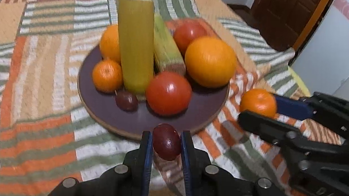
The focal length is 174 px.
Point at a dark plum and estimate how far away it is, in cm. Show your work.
Pixel: (126, 101)
Edge pixels: (115, 97), (138, 106)
Size in the image = √((138 - 115)² + (106 - 97)²) = 25 px
Real size ≈ 2.8 cm
Depth = focal length × real size / size in the image = 174 × 2.8 / 25 = 19.5 cm
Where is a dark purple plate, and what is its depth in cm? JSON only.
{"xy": [111, 108], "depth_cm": 18.0}
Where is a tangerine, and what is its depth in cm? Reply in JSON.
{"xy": [258, 103], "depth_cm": 12.8}
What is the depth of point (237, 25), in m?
0.361
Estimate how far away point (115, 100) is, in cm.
18.6
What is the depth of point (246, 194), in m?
0.064
